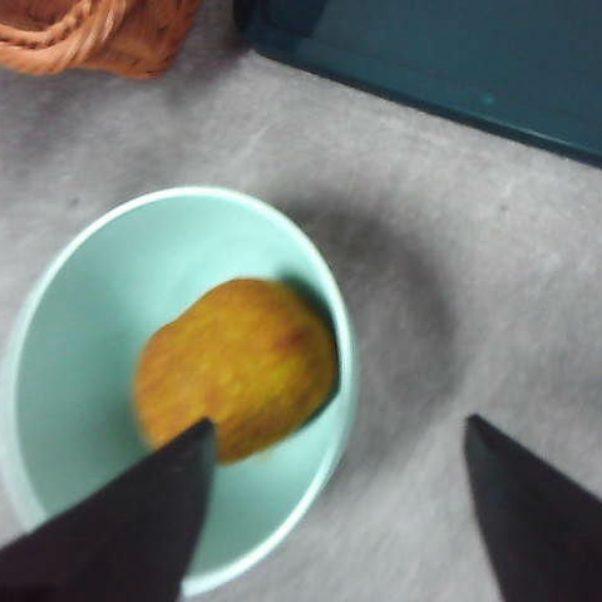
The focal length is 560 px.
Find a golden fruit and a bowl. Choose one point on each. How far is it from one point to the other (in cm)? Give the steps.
Golden fruit: at (237, 366), depth ≈ 17.6 cm
Bowl: at (65, 315), depth ≈ 19.5 cm
Difference across the image ≈ 6.4 cm
Depth difference = 19.5 - 17.6 = 1.9 cm
Straight-line distance = sqrt(difference across the image^2 + depth difference^2) = sqrt(6.4^2 + 1.9^2) = 6.7 cm
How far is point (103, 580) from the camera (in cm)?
7.7
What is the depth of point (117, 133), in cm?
27.1
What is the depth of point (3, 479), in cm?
25.2
